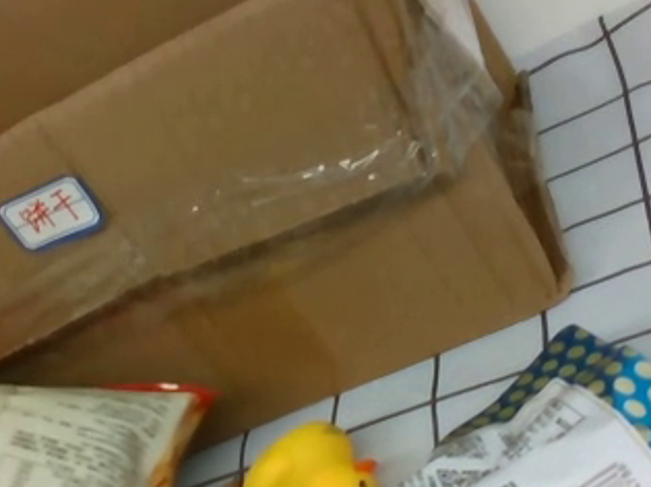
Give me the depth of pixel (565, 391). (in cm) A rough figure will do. 41
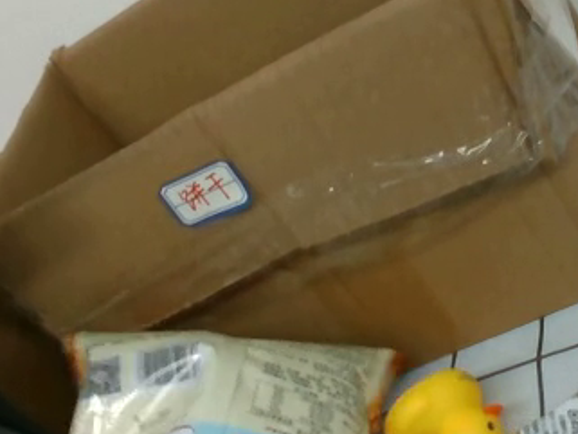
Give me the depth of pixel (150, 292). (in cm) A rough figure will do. 53
